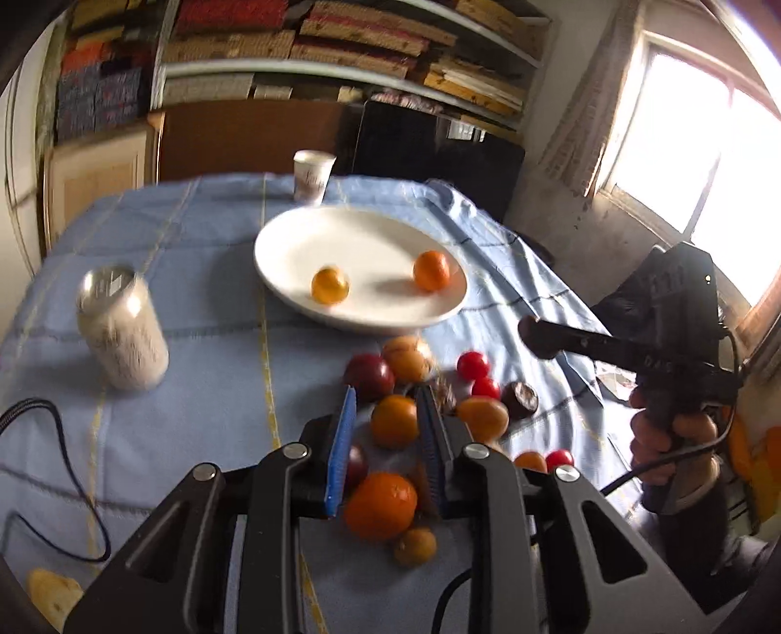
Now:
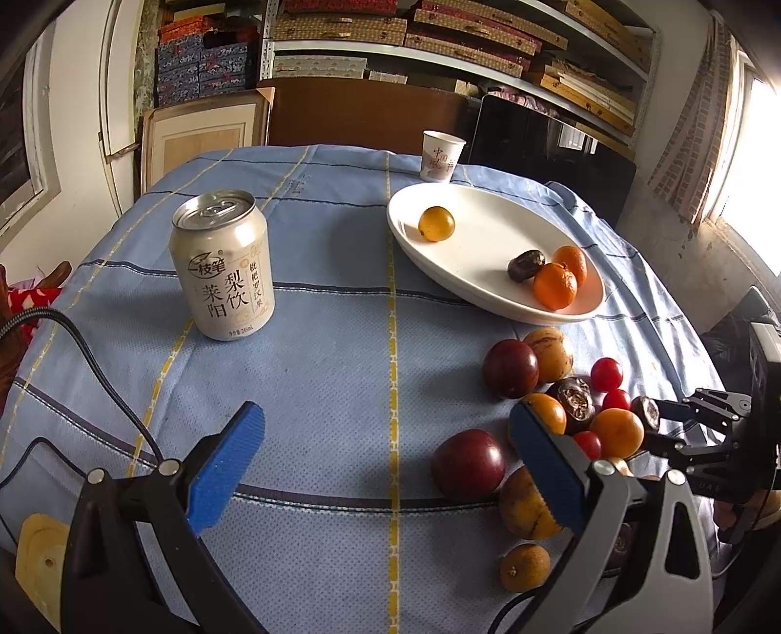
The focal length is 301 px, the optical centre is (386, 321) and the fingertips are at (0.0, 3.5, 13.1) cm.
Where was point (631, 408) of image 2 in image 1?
[501, 394]
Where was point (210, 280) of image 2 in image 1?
[114, 351]
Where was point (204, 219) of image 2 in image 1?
[99, 301]
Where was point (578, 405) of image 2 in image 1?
[439, 400]
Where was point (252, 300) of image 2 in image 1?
[149, 359]
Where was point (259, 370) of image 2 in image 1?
[166, 414]
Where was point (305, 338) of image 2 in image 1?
[196, 379]
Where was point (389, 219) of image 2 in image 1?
[255, 260]
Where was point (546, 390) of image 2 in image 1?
[407, 391]
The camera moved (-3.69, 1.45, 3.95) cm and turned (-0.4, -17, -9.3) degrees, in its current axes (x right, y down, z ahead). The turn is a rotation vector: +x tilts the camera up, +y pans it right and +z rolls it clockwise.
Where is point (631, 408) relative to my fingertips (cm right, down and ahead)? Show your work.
Match in image 1: (501, 394)
Lens distortion: too large to triangulate
Estimated depth ≈ 18.5 cm
Right of the camera ≈ 21.0 cm
Down from the camera ≈ 7.4 cm
Offset = (right, down, depth) - fingertips = (21.0, 7.4, 18.5) - (0.0, 3.5, 13.1) = (21.0, 3.9, 5.4) cm
Between the fingers? no
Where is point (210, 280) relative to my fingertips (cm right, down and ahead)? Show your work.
Match in image 1: (114, 351)
Lens distortion: too large to triangulate
Estimated depth ≈ 14.9 cm
Right of the camera ≈ -10.0 cm
Down from the camera ≈ -2.3 cm
Offset = (right, down, depth) - fingertips = (-10.0, -2.3, 14.9) - (0.0, 3.5, 13.1) = (-10.0, -5.8, 1.8) cm
Between the fingers? no
